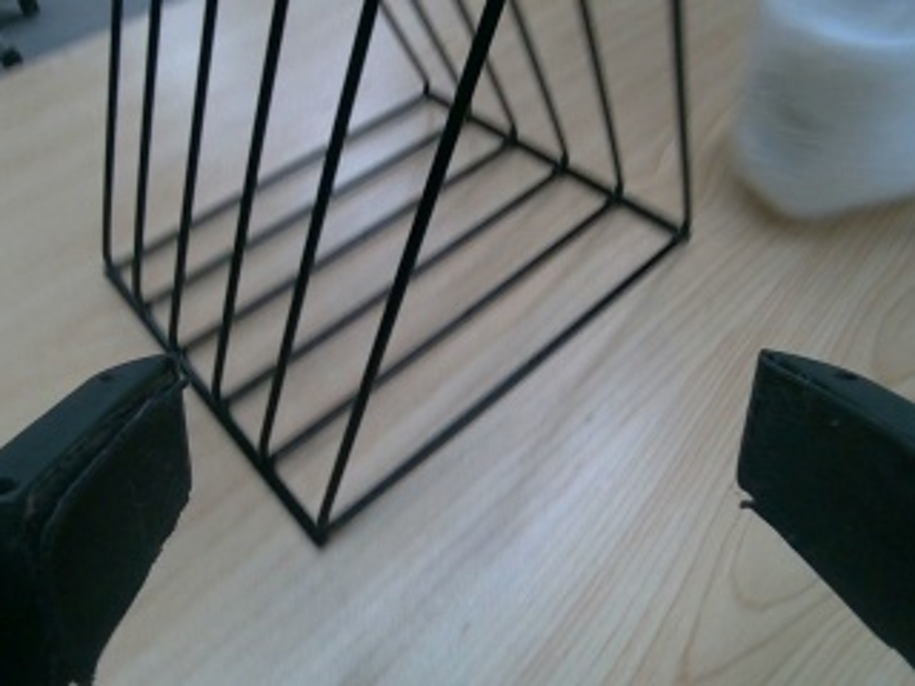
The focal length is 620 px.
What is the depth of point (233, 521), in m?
0.199
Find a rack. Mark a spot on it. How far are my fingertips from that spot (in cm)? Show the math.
Where the fingertips would meet: at (448, 384), depth ≈ 11.4 cm
Rack: at (361, 270), depth ≈ 26.1 cm
Forward = object depth - fingertip depth = 26.1 - 11.4 = 14.7 cm
Right of the fingertips ≈ -2.4 cm
Down from the fingertips ≈ -3.8 cm
Distance = sqrt(forward^2 + right^2 + down^2) = sqrt(14.7^2 + (-2.4)^2 + (-3.8)^2) = 15.4 cm
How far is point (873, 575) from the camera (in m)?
0.071
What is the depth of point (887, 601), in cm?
6.9
